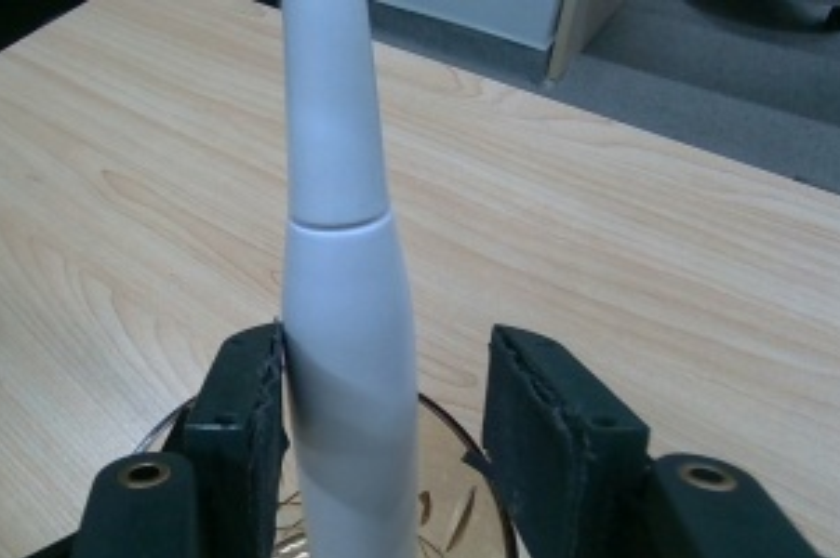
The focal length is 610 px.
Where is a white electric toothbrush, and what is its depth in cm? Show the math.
Pixel: (344, 302)
Opposite edges: (287, 339), (412, 328)
Apparent span = √((412 - 287)² + (339 - 328)²) = 125 px
Physical span ≈ 1.9 cm
Depth = focal length × physical span / apparent span = 610 × 1.9 / 125 = 9.3 cm
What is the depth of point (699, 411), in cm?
22.7
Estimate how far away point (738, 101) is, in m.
1.22
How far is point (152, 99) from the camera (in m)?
0.36
